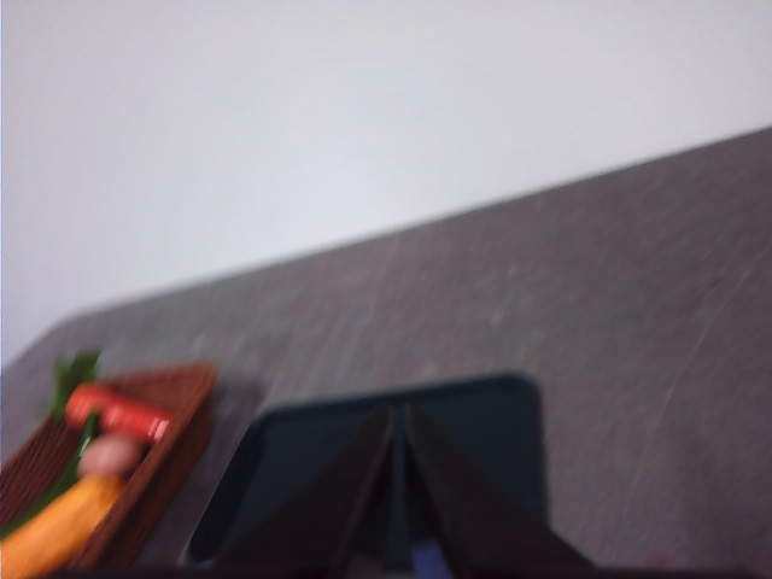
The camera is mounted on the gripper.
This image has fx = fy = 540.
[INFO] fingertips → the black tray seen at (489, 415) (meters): 0.32
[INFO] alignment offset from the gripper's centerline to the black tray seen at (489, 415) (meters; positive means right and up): (0.07, -0.17)
